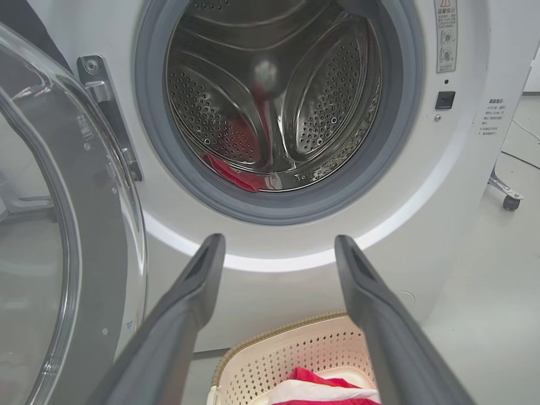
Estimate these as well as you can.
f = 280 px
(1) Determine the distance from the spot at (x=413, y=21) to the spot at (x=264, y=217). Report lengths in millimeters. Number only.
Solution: 279
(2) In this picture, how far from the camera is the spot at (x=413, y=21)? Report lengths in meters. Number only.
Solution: 0.272
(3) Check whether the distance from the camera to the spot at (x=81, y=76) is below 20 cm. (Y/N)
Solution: N
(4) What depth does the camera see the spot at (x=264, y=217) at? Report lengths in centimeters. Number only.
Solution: 38.4
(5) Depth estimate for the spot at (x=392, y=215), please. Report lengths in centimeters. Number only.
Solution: 38.4
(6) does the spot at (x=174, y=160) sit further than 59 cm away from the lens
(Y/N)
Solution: N
